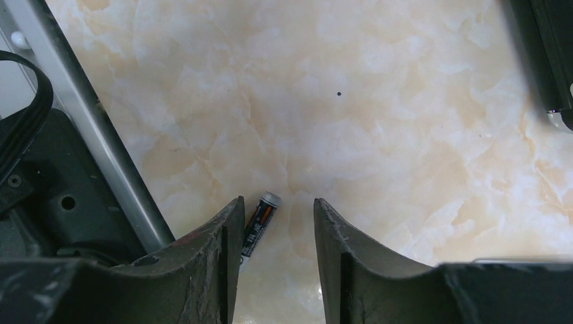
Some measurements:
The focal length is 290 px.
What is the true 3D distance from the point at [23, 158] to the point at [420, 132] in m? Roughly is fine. 0.20
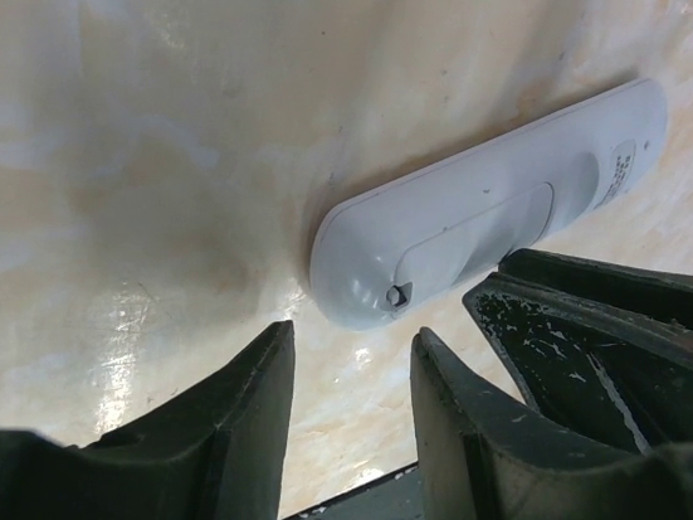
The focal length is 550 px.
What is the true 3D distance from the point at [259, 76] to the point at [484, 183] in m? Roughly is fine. 0.07
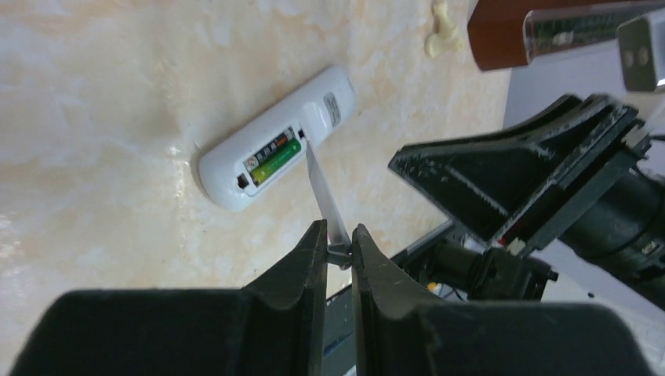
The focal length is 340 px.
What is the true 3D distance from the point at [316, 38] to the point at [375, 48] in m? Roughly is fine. 0.08
